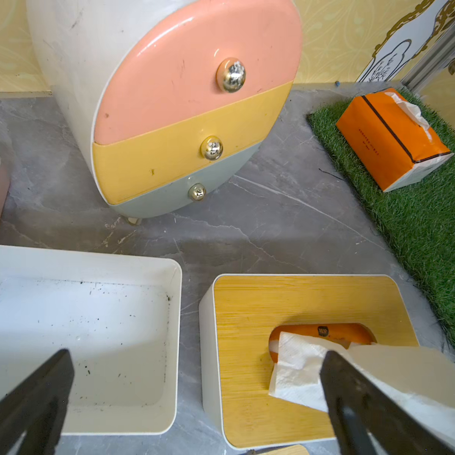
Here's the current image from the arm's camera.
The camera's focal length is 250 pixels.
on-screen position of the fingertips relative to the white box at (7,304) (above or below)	below
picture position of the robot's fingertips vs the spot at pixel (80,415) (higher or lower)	higher
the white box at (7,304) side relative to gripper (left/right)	left
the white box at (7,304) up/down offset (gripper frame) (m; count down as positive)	0.123
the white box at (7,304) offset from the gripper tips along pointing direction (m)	0.156
